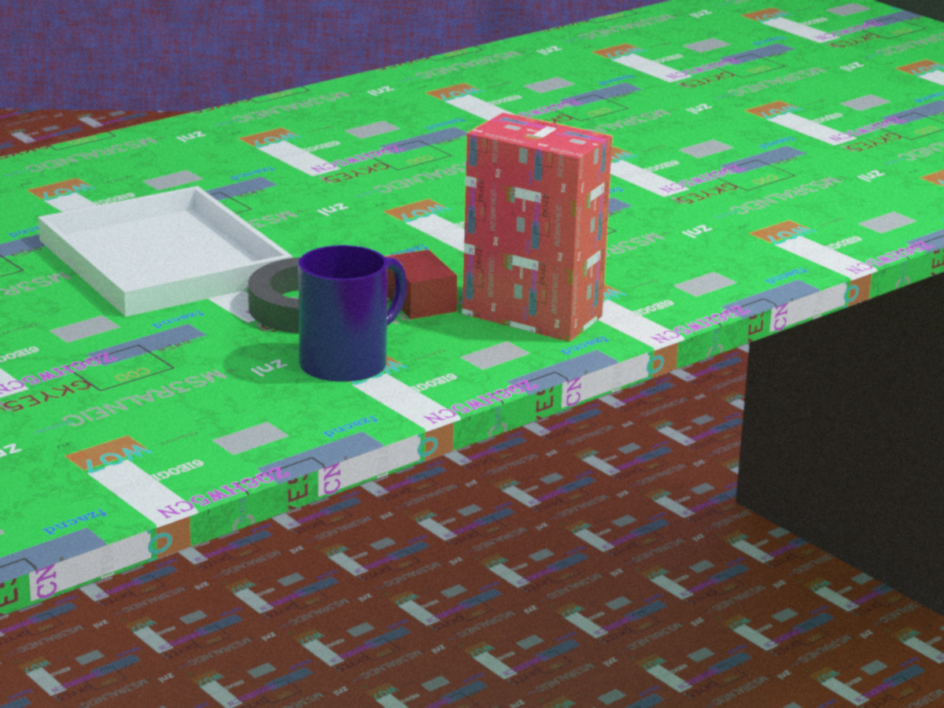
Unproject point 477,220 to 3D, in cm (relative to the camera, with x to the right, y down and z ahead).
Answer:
(0.5, -11.4, 193.7)

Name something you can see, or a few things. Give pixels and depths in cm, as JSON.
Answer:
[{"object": "block", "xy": [425, 285], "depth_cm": 196.2}, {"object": "tray", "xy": [159, 248], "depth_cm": 208.8}]

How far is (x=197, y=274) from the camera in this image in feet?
6.524

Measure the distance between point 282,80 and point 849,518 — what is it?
2023 mm

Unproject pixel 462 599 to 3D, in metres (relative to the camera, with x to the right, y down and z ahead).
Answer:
(-0.013, 0.332, 3.067)

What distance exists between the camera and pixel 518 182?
1.902 metres

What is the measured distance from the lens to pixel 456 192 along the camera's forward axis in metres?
2.242

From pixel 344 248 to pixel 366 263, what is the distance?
0.072 feet

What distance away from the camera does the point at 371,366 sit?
6.108 feet

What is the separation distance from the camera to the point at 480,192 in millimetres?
1925

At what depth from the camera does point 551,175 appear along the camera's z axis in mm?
1883

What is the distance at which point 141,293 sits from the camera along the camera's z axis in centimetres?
196.0

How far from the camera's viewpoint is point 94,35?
185.29 inches

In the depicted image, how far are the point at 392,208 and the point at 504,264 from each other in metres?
0.287

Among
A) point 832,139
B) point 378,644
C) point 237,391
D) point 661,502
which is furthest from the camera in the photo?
point 661,502

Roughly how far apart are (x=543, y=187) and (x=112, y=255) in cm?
43.2

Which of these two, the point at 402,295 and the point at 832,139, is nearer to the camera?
the point at 402,295
